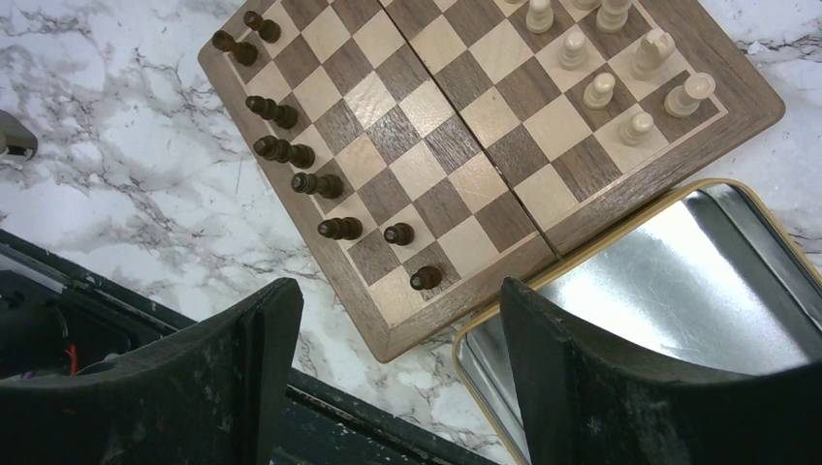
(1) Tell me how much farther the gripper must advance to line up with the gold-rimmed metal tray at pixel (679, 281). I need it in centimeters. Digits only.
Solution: 6.3
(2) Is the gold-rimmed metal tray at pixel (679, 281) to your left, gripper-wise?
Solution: no
